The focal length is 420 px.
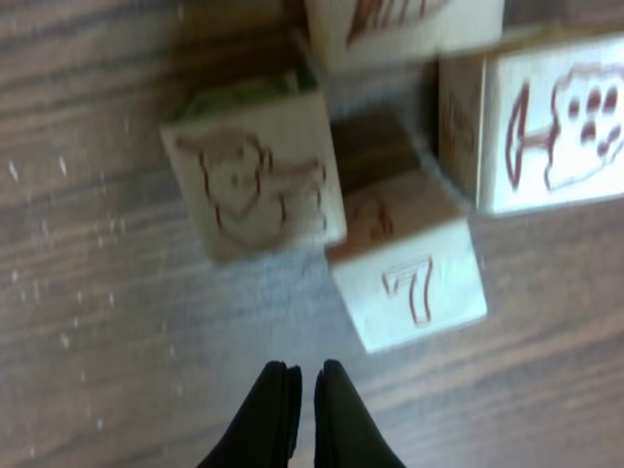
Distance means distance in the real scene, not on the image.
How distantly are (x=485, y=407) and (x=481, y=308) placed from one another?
86 millimetres

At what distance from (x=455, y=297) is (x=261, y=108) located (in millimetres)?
59

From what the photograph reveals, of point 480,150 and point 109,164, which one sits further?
point 109,164

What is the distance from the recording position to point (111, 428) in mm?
154

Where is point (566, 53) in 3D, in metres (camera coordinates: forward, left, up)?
(0.073, -0.043, 0.030)

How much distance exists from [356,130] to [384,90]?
0.011 m

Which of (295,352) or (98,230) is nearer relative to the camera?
(98,230)

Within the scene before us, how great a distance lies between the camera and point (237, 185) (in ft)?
0.259

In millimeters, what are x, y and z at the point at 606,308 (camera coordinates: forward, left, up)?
(142, -97, -25)

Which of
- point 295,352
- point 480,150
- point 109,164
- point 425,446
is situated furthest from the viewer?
point 425,446

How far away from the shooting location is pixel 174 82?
97 millimetres

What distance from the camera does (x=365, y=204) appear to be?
0.104m

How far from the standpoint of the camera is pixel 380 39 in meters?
0.068

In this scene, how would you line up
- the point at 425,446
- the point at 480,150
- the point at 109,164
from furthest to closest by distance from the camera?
the point at 425,446, the point at 109,164, the point at 480,150

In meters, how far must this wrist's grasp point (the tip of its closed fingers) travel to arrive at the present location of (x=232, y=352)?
0.050

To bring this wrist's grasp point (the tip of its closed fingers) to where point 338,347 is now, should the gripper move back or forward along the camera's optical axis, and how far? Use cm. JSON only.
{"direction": "forward", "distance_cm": 4.7}

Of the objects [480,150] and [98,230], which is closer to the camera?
[480,150]

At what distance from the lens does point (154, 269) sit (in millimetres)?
121

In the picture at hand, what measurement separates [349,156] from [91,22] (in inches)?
2.60

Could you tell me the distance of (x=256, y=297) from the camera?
129 millimetres

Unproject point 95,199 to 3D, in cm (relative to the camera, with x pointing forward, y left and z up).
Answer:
(11.0, 5.8, 0.9)

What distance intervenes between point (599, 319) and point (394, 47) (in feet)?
0.415

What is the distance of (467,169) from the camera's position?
90 mm

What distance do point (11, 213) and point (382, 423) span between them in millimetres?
144

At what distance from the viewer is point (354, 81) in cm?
10.0

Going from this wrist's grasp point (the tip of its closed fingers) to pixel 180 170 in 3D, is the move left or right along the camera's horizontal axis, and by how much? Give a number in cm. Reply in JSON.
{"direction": "left", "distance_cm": 1.9}

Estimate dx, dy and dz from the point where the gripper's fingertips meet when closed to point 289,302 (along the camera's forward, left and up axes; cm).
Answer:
(3.6, 0.2, 1.3)
